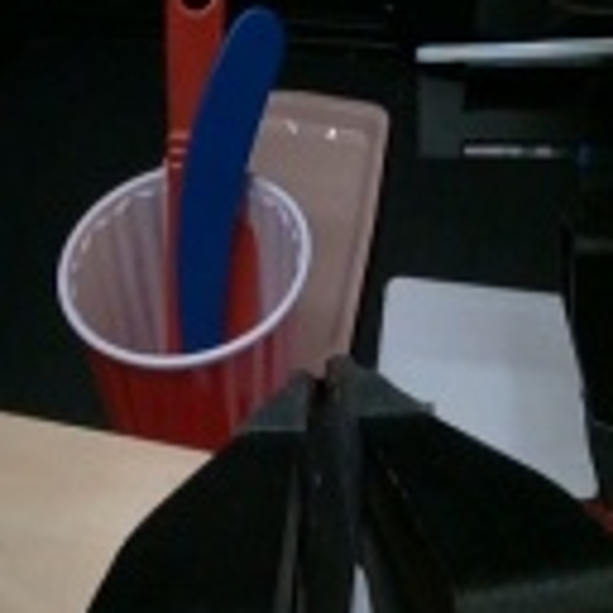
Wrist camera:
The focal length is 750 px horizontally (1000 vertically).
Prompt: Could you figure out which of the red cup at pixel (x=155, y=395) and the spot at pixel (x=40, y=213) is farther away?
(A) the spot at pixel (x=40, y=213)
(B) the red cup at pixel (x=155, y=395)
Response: A

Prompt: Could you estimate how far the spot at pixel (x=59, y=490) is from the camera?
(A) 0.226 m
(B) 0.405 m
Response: A

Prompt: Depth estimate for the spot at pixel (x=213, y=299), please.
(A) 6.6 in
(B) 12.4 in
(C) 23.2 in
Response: B

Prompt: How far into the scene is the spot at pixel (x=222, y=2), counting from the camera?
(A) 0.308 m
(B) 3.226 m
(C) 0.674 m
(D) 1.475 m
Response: A

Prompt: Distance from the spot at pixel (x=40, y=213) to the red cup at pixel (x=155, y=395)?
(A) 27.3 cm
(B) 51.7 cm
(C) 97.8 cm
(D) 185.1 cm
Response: A

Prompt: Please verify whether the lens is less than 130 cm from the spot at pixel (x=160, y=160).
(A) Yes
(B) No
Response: A

